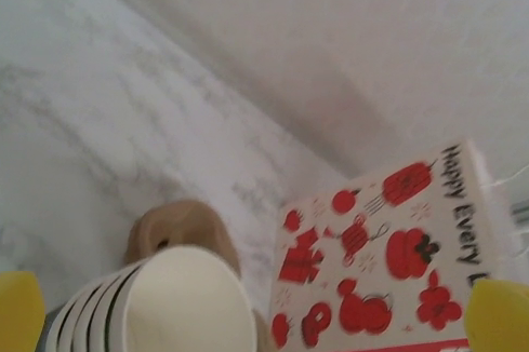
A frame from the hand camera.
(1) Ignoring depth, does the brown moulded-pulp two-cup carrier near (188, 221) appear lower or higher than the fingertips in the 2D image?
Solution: In the 2D image, the brown moulded-pulp two-cup carrier near (188, 221) appears higher than the fingertips.
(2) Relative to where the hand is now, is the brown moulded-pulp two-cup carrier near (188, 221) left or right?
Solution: Pretty sure it's left.
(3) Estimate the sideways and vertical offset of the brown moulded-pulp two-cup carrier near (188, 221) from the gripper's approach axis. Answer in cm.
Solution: Go 6.5 cm to the left and 17.6 cm down.
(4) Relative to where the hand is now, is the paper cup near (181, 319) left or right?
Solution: Pretty sure it's left.
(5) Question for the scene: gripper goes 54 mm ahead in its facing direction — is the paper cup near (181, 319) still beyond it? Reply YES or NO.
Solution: YES
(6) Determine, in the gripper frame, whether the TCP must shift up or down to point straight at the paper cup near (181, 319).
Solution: In the end effector's frame, pointing straight at the paper cup near (181, 319) requires the gripper to move down.
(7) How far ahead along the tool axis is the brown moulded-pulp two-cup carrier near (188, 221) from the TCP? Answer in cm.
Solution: Roughly 25.9 cm ahead of the tips.
